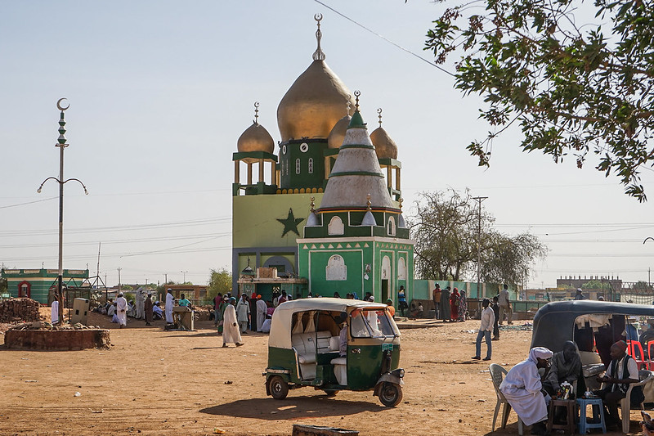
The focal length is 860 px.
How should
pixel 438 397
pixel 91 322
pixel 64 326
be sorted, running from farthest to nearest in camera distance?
pixel 91 322 → pixel 64 326 → pixel 438 397

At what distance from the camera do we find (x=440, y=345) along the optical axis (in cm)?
2494

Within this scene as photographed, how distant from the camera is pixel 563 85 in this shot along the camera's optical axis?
953cm

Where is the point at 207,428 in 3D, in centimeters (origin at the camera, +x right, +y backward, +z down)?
(-149, -1066, 261)

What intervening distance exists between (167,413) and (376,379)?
123 inches

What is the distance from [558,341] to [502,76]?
425cm

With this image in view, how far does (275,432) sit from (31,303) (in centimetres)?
2638

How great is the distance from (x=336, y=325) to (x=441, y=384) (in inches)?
107

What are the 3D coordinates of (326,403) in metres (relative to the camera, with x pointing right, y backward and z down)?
(-0.01, -13.03, 2.82)

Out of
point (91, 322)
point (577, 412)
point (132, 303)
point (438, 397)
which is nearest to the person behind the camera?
point (577, 412)

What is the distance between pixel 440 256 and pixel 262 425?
47403mm

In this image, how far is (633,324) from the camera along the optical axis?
11531 mm

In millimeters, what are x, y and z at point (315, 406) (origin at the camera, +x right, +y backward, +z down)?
(-177, -12773, 2802)

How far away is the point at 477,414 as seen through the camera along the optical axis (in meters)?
11.9

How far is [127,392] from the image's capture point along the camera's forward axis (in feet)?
46.0

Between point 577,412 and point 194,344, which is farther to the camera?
point 194,344

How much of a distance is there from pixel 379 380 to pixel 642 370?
367cm

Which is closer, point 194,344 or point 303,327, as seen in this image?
point 303,327

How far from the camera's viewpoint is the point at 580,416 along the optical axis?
34.2ft

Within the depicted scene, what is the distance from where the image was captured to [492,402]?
1312 centimetres

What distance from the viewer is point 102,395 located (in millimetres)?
13586

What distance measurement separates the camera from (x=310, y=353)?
13.5 metres

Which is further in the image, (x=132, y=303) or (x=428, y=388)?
(x=132, y=303)
